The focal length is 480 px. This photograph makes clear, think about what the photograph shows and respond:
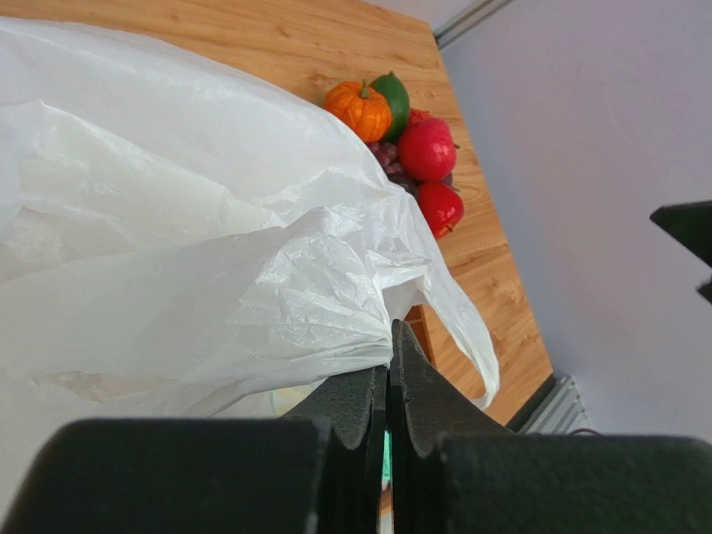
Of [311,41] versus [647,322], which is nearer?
[311,41]

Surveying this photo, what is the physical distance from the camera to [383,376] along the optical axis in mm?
101

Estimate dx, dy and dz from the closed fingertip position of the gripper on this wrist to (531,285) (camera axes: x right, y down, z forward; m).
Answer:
(0.335, 0.016, 0.775)

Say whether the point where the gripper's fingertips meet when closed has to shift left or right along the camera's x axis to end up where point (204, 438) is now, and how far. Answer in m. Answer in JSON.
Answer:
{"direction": "left", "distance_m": 0.021}

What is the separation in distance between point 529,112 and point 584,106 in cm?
9.9

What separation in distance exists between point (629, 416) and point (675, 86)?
57.6 cm

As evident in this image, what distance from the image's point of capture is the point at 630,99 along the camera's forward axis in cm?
75.6

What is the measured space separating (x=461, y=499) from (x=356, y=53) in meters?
0.758

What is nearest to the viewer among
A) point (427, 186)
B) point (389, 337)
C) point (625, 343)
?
point (389, 337)

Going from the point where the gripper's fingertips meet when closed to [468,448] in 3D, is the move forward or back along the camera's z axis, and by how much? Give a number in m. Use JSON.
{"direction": "back", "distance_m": 0.114}

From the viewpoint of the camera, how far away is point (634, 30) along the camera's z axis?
2.408ft

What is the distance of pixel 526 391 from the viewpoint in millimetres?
799

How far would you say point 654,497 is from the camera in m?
0.030

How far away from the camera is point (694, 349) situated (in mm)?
759

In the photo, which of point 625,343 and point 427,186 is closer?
point 427,186

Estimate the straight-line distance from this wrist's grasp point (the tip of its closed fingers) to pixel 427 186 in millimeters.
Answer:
494

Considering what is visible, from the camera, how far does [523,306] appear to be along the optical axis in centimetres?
86.7

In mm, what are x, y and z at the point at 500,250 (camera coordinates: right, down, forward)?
(265, -30, 864)

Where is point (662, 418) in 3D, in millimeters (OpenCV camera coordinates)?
(547, 271, 812)

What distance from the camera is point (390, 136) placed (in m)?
0.624

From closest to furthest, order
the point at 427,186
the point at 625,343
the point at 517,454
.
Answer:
1. the point at 517,454
2. the point at 427,186
3. the point at 625,343

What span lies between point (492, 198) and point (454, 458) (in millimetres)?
909

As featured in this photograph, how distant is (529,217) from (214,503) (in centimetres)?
94.1

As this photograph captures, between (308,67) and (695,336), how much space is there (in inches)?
29.11

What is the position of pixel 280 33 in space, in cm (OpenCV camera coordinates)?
(-9.3, -29.2, 61.1)

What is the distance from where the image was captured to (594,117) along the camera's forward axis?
796 mm

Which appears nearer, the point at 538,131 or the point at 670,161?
the point at 670,161
